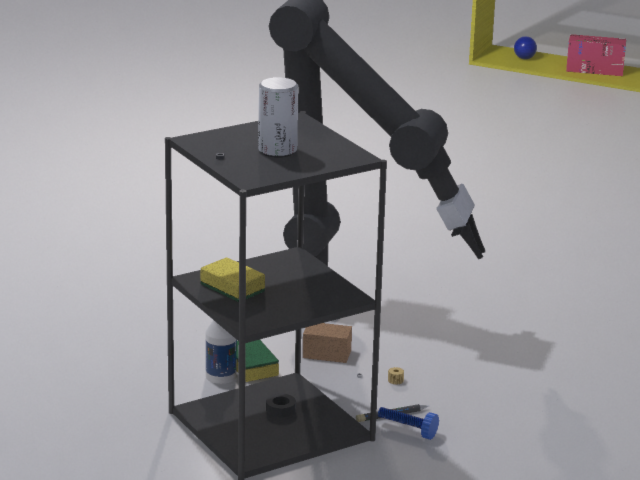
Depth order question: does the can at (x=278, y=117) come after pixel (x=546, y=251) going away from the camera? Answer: No
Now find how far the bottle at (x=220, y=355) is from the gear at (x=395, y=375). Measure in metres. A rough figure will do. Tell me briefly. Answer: 0.3 m
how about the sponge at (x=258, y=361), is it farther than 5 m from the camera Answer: No
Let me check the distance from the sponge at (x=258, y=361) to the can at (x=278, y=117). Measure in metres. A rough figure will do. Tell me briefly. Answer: Close to 0.6 m.
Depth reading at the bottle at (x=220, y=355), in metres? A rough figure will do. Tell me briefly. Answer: 3.4 m or so.
